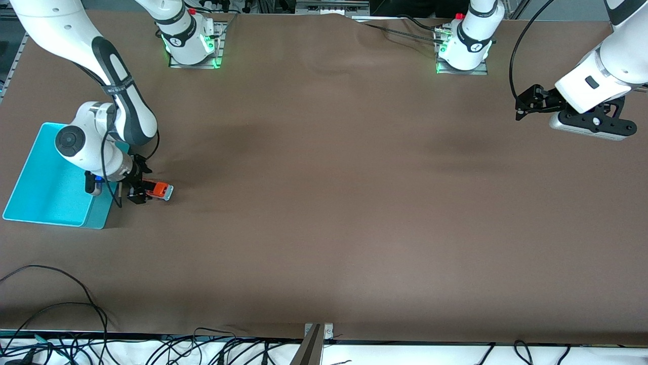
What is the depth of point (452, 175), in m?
1.111
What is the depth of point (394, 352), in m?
0.949
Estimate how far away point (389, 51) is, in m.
1.252
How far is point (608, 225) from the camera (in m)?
1.064
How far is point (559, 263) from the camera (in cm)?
102.3
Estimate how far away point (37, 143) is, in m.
1.061
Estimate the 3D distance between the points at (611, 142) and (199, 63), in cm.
152.5
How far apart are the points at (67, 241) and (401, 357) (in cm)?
108.5
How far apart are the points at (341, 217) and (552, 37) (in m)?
1.102
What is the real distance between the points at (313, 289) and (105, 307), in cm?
62.0
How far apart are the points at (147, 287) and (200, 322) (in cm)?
19.6
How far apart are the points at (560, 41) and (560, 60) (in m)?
0.091
